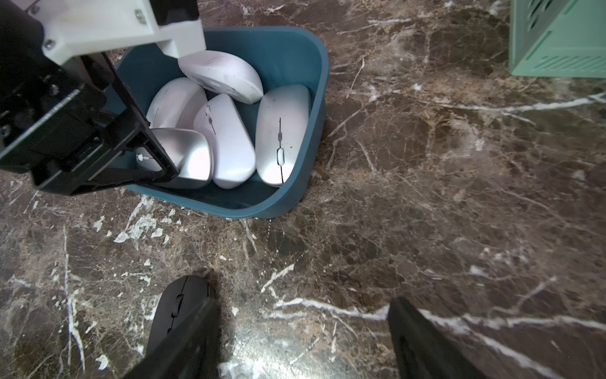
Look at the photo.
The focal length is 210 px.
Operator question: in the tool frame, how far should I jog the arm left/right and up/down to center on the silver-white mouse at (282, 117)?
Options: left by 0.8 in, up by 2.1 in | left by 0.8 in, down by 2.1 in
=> left by 0.8 in, up by 2.1 in
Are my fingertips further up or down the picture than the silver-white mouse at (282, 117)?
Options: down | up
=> down
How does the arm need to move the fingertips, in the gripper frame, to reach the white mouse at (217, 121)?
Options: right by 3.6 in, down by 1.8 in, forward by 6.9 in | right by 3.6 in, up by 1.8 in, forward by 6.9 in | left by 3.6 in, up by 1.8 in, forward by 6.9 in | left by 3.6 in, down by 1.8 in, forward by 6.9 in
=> left by 3.6 in, up by 1.8 in, forward by 6.9 in
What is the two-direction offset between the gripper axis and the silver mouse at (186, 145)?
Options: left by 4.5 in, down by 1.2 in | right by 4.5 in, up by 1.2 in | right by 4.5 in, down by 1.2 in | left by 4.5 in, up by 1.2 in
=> left by 4.5 in, up by 1.2 in
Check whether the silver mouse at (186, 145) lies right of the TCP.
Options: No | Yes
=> No
